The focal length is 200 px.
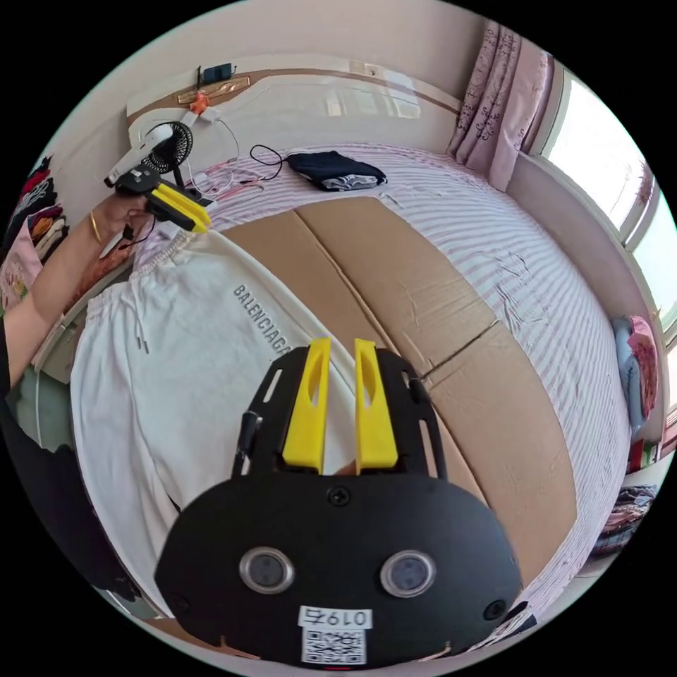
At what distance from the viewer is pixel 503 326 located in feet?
1.124

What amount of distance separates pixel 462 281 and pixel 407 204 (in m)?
0.377

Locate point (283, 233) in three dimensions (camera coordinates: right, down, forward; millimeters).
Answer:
(-128, -251, 407)

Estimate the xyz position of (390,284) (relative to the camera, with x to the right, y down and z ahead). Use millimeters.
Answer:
(97, -110, 359)

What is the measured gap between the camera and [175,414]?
21.4 cm

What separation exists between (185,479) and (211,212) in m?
0.678

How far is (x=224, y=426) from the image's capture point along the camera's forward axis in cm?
21.9

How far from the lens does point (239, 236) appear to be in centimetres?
39.7

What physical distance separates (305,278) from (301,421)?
0.318 metres

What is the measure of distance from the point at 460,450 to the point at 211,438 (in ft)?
1.153

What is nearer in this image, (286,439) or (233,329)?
(286,439)

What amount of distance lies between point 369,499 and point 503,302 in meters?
0.587

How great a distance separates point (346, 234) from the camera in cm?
41.9

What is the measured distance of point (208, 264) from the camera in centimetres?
32.1

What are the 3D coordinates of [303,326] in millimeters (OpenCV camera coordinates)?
(-54, -24, 297)

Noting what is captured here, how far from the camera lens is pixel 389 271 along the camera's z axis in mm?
374

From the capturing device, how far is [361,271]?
1.209ft

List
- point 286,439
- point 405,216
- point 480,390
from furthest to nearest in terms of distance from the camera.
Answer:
point 405,216 > point 480,390 > point 286,439

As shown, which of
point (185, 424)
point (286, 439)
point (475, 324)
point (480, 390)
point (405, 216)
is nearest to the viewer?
point (286, 439)

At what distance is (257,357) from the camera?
261 mm

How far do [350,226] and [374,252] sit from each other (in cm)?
10.9

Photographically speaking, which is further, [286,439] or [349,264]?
[349,264]

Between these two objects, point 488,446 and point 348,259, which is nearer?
point 488,446
